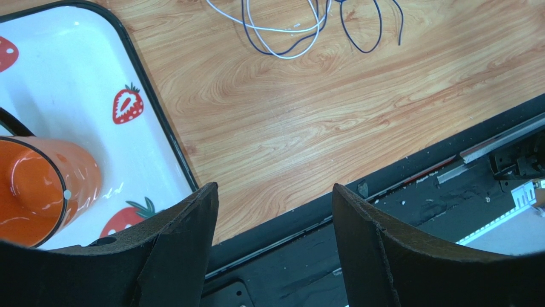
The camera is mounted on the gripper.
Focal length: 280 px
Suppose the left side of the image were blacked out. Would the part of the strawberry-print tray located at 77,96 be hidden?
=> yes
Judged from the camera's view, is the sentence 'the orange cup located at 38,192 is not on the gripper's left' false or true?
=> false
